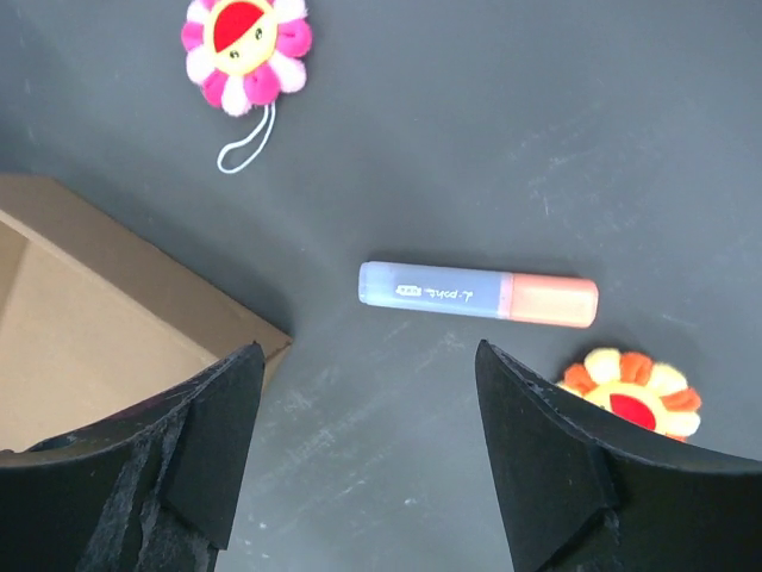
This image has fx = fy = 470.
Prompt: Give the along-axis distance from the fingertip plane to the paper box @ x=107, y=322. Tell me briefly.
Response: About 9.3 centimeters along the axis.

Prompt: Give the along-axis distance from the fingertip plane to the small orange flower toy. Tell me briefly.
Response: About 2.3 centimeters along the axis.

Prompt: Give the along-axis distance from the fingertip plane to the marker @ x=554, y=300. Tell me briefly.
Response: About 5.9 centimeters along the axis.

